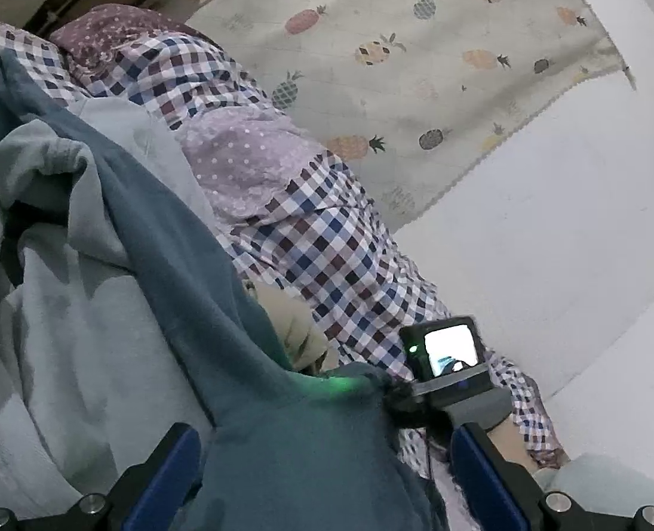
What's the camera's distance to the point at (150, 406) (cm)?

Approx. 18.1 cm

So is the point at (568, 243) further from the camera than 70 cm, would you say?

Yes

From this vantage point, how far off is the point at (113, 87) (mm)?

Approx. 561 mm

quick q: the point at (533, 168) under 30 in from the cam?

No

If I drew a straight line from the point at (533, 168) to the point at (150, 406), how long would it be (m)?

Approx. 1.410 m

